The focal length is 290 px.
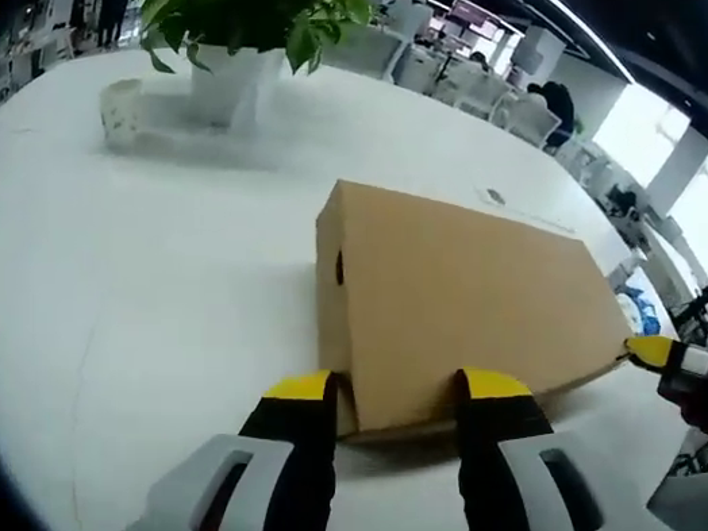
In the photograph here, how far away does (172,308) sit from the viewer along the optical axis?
0.621 feet

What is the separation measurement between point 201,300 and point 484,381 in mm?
201

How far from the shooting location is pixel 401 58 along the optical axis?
2.212 m

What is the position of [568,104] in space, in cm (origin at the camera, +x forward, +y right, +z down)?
(235.5, 256.1, -196.5)

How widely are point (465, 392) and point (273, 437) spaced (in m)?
0.069

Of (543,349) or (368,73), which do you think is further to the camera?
(368,73)

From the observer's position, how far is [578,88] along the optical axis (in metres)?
3.827

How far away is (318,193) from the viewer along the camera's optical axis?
32.4 cm

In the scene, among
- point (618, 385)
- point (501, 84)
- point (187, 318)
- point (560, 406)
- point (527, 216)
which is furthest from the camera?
point (501, 84)

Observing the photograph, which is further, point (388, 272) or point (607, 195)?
point (607, 195)

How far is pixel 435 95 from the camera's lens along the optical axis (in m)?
2.585

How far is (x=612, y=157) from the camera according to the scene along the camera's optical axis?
3248mm

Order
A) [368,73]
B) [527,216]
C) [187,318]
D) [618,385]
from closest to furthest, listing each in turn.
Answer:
[187,318], [618,385], [527,216], [368,73]

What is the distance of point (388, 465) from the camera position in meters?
0.160

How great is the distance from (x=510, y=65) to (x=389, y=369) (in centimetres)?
419.3

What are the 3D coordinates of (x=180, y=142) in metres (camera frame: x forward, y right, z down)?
(0.315, -0.245, -0.162)

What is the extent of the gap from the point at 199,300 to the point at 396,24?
9.160 ft

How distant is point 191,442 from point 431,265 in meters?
0.188

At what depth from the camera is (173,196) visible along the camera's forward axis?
0.257m

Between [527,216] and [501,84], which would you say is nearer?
[527,216]

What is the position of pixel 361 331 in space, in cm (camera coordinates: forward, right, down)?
(11.9, 0.3, 2.8)

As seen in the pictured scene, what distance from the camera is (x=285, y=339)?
20.5cm

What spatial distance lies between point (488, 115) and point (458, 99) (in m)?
0.405
